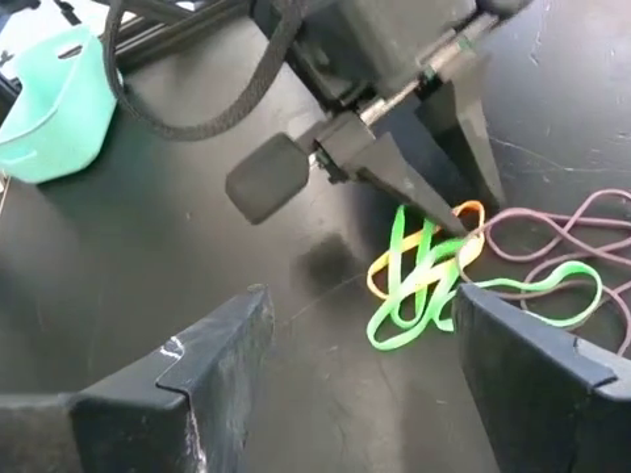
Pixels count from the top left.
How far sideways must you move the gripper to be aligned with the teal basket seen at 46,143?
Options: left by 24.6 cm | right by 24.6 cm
left by 24.6 cm
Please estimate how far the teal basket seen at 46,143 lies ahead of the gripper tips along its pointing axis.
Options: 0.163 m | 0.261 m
0.261 m
